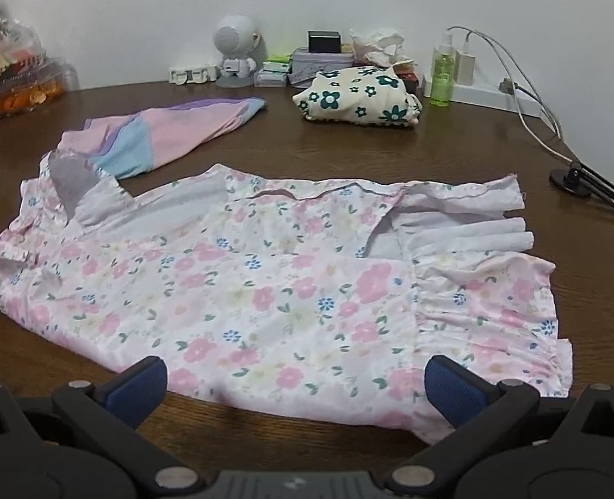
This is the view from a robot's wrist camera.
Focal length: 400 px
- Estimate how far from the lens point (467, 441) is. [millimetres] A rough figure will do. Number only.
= 66
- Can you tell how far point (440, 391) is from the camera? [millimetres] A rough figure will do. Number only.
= 120
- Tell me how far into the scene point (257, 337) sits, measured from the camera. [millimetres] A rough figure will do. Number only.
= 231
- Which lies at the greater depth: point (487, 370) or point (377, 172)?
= point (377, 172)
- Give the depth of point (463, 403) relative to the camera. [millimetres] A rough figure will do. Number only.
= 105
